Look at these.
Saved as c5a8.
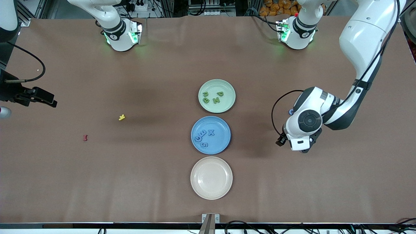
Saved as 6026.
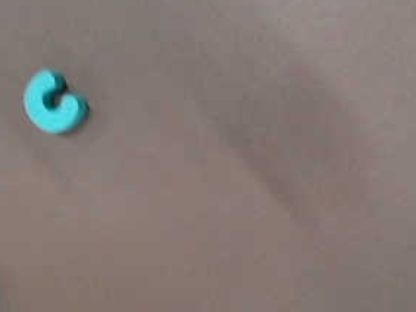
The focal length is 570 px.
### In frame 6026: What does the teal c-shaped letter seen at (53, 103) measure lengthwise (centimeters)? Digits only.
2.8

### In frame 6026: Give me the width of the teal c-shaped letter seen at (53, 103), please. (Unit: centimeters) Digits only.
2.0

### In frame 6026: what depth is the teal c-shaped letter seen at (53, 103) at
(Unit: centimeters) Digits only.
24.2

